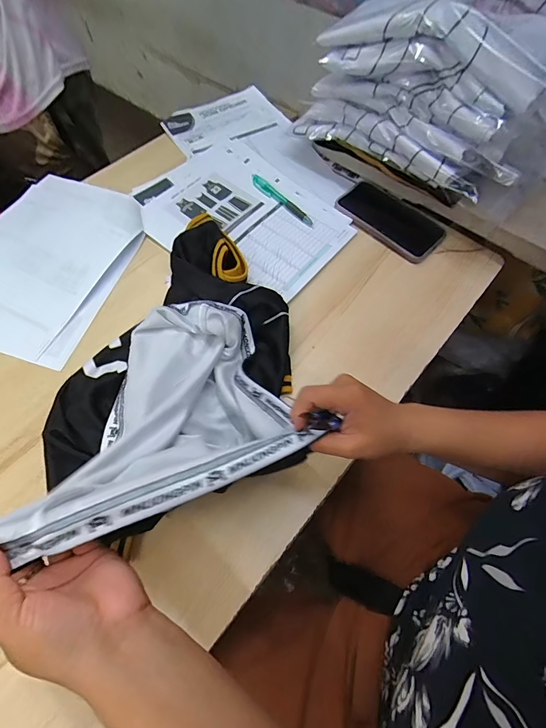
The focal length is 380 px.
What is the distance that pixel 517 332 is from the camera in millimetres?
827

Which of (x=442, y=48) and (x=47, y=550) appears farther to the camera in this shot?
(x=442, y=48)

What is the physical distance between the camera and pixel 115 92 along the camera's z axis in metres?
2.18

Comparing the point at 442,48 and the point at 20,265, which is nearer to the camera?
the point at 442,48

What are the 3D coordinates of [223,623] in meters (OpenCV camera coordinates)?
(-0.047, 0.245, 0.363)

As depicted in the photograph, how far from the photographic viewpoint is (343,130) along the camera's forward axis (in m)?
0.57

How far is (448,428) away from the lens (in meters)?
0.35

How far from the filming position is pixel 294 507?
1.355 feet

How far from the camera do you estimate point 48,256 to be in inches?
21.18

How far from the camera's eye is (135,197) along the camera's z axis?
599mm

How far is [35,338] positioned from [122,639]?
1.261 feet

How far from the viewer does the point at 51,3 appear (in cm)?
59.7

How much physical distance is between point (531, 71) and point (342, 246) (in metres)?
0.30

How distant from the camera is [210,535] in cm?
39.4

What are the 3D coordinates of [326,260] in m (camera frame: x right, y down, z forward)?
(0.079, -0.153, 0.565)

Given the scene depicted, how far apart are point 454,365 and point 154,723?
926mm

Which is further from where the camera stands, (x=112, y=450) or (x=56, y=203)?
(x=56, y=203)

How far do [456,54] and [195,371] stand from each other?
1.608 feet

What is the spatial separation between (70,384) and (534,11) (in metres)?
0.78

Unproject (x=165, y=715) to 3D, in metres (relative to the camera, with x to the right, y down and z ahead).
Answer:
(-0.063, 0.206, 0.225)

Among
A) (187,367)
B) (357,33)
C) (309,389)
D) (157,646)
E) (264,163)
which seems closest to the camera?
(157,646)

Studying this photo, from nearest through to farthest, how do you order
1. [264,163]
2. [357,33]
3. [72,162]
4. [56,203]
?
[357,33] < [56,203] < [264,163] < [72,162]

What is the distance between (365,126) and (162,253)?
345 millimetres
